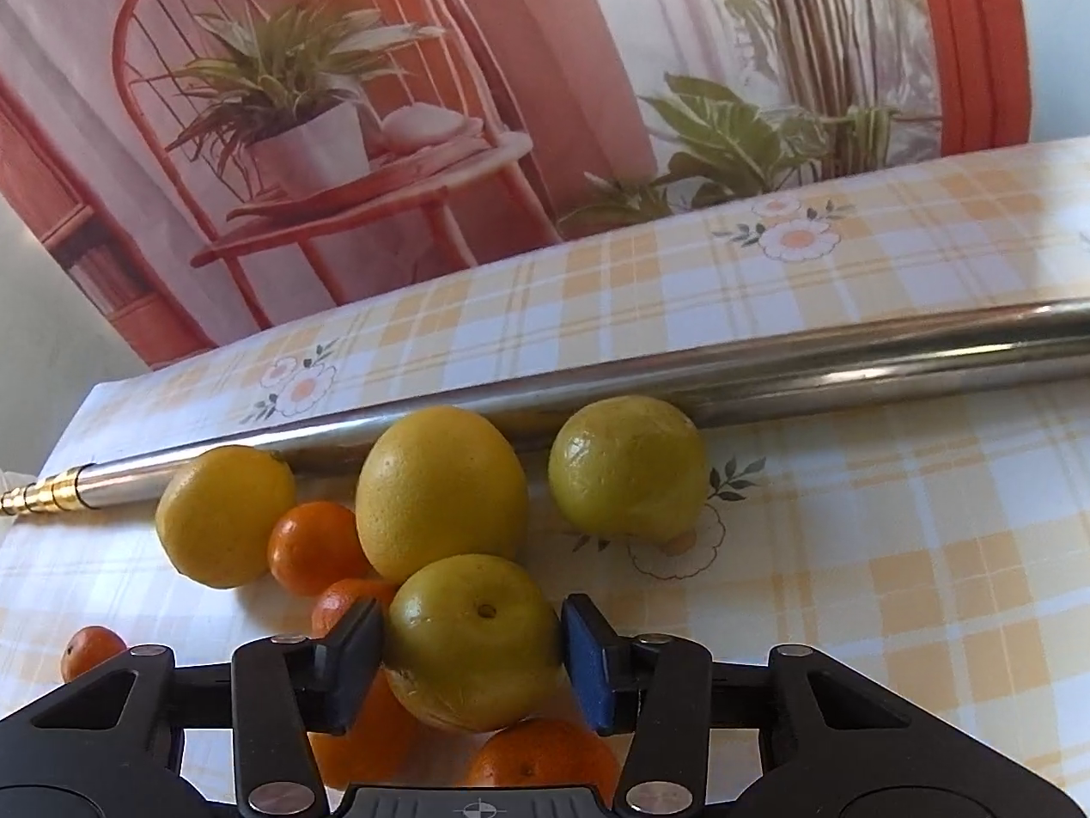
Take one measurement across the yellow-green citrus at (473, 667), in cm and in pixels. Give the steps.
Real size ≈ 3.9 cm
Edges: (462, 555), (480, 732)
Apparent size = √((480 − 462)² + (732 − 555)²) = 178 px
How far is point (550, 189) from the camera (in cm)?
59.7
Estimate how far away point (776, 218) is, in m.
0.275
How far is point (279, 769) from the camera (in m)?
0.063
